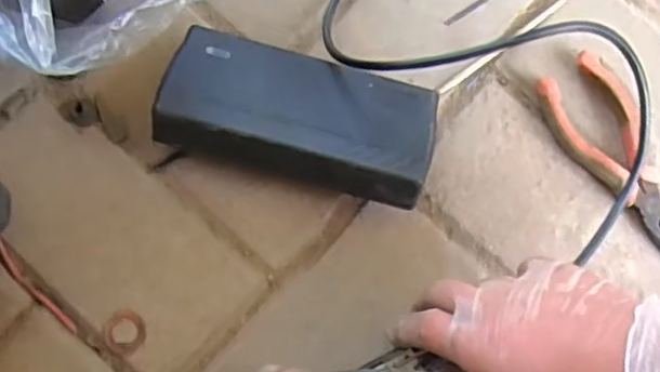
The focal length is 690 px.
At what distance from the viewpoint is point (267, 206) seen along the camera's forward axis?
435 mm

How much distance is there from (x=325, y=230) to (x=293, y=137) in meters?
0.072

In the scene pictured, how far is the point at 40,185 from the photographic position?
431 millimetres

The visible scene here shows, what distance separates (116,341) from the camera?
411mm

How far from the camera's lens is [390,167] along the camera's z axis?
15.30 inches

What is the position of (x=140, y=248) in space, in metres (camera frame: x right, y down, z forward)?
(-0.117, 0.038, 0.421)

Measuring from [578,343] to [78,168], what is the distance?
310mm

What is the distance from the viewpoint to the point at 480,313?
347mm

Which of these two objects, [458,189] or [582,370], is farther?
[458,189]

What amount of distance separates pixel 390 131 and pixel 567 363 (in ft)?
0.529

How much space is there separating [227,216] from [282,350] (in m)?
0.090

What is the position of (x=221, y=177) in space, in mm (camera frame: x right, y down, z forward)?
(-69, -5, 438)

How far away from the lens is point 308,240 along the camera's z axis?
0.431 meters

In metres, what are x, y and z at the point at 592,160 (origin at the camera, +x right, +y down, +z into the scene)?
(0.164, -0.016, 0.427)

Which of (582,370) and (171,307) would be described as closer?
(582,370)

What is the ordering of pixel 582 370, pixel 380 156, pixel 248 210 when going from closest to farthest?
1. pixel 582 370
2. pixel 380 156
3. pixel 248 210

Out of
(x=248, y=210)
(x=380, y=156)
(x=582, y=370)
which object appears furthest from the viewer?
(x=248, y=210)

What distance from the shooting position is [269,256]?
1.407 feet

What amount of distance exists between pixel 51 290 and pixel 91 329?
35 millimetres

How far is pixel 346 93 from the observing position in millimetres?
411

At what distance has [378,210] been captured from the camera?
43.3cm

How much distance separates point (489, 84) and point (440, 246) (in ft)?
0.364

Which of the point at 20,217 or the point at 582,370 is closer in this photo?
the point at 582,370
